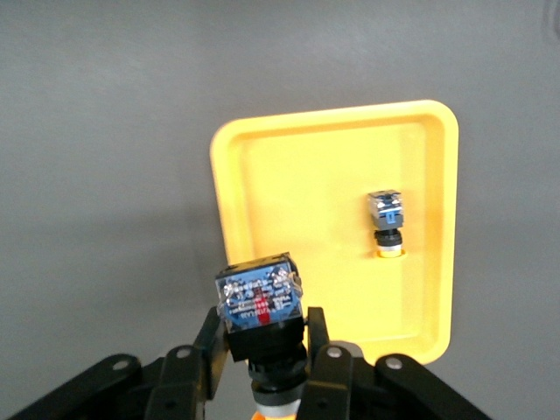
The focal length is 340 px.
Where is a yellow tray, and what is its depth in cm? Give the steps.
Location: (296, 175)
Edge pixels: (223, 228), (454, 232)
Size in pixels = sqrt((454 - 223)^2 + (232 - 228)^2) = 231 px
Actual size: about 26.8 cm
Depth = focal length * actual size / size in pixels = 340 * 26.8 / 231 = 39.4 cm
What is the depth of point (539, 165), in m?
0.397
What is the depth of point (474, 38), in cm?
35.8
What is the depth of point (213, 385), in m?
0.131
